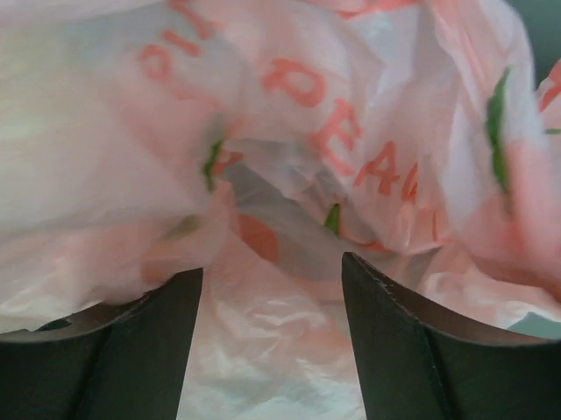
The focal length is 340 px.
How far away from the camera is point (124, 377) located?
72 mm

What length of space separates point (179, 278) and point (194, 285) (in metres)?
0.020

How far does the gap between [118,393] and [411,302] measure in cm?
7.2

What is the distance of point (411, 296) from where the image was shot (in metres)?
0.095

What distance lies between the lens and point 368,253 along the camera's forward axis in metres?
0.165

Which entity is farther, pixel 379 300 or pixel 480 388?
pixel 379 300

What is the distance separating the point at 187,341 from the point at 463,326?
0.091 meters

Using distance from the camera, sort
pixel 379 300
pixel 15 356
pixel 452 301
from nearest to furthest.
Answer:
pixel 15 356 < pixel 379 300 < pixel 452 301

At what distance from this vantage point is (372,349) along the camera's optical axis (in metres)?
0.103

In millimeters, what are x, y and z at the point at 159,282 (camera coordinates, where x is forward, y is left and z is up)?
(105, 37, -21)

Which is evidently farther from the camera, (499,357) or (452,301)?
(452,301)

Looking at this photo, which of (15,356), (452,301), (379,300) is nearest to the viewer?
(15,356)

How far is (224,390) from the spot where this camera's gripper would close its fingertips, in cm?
6.2

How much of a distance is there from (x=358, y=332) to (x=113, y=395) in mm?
80

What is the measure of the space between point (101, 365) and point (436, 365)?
2.44 inches

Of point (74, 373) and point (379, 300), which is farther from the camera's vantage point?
point (379, 300)

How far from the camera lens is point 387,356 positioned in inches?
3.54

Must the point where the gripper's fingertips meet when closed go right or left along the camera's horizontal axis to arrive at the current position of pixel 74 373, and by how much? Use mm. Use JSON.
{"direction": "left", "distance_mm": 29}

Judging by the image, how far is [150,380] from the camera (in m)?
0.087

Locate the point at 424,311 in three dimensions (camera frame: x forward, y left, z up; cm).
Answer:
(8.5, -3.6, -2.4)

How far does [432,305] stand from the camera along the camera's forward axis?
8.9 cm

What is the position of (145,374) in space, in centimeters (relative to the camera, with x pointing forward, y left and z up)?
(8.4, 3.3, -4.0)

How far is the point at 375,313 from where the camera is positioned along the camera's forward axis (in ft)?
0.328

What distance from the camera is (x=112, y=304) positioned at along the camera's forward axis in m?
0.088

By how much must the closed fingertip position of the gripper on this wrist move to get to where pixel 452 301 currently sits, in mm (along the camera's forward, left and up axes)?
(-5, -76, -17)
